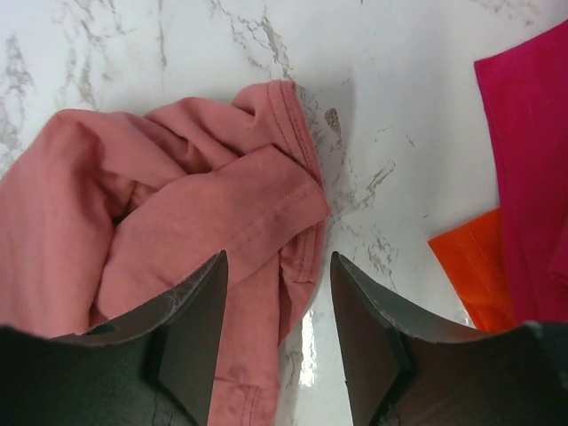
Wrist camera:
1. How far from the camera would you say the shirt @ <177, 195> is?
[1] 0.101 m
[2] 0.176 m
[2]
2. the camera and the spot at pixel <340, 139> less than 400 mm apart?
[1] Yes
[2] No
[1]
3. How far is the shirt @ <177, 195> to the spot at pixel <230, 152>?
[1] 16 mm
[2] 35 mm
[2]
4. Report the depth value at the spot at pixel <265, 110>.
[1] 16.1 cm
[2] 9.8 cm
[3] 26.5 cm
[1]
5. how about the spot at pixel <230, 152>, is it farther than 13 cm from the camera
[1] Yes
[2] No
[1]
